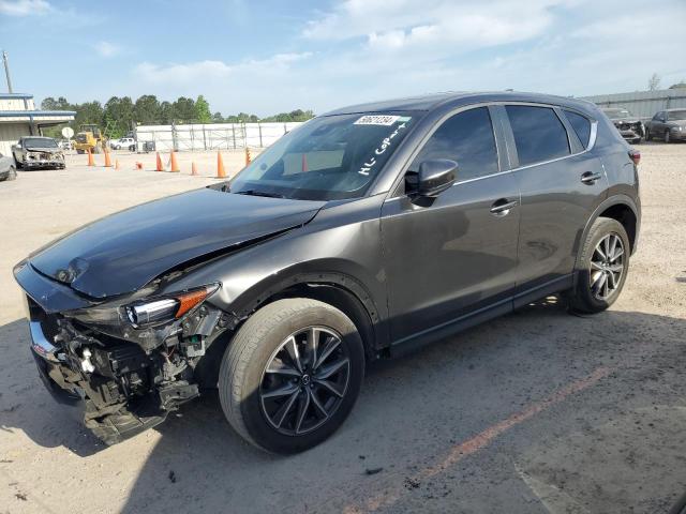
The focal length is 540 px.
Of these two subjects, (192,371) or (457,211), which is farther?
(457,211)

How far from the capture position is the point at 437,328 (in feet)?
11.3

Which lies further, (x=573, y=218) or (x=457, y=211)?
(x=573, y=218)

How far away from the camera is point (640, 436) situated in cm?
293

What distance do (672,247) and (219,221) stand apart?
601cm

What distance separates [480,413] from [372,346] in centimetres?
77

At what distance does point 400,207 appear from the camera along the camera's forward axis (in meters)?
3.15

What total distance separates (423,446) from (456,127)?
2007mm

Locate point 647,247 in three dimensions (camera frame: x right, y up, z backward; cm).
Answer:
(380, 11, -674)

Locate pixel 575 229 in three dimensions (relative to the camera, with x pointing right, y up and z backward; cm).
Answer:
(182, 21, -425)

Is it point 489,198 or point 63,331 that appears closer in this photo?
point 63,331

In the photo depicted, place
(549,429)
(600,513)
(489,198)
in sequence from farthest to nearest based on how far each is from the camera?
1. (489,198)
2. (549,429)
3. (600,513)

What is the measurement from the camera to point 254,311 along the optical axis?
2779 millimetres

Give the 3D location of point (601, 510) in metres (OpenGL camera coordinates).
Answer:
(1.14, -1.12, -2.39)

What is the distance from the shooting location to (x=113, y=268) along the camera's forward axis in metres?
2.63

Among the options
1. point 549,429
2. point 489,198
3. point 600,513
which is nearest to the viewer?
point 600,513

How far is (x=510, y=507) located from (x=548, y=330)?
2.26 meters

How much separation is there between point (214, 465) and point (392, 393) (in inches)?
47.9

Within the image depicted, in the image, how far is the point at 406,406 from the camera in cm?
337

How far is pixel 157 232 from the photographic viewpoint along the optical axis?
2.93 m

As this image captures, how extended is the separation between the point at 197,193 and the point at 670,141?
86.5ft

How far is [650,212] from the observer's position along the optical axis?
8.88 meters

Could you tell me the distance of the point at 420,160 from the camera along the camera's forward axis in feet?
10.9
